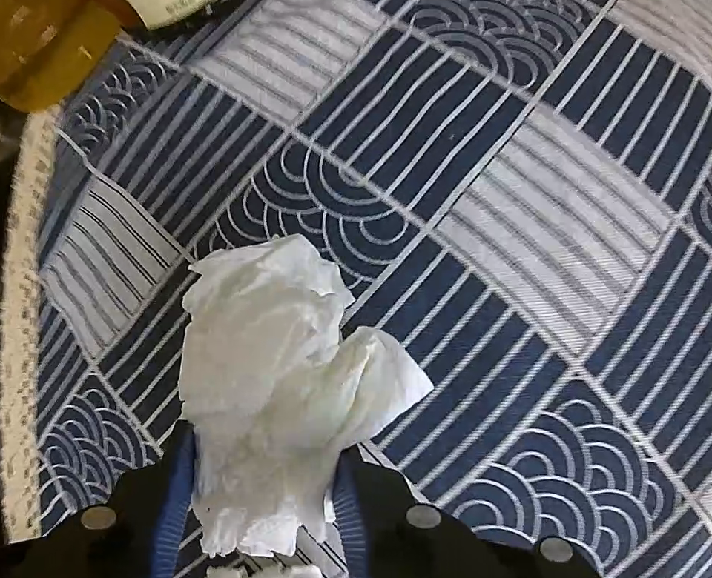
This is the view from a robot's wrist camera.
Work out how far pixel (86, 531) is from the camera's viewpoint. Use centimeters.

~6.2 centimeters

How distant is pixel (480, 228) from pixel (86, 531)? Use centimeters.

~15.4 centimeters

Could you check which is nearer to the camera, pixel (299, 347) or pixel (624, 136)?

pixel (299, 347)

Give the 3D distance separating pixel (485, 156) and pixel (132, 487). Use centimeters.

~16.1 centimeters

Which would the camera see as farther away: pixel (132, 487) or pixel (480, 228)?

pixel (480, 228)

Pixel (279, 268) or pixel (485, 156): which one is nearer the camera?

pixel (279, 268)

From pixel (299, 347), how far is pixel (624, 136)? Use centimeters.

~15.6 centimeters

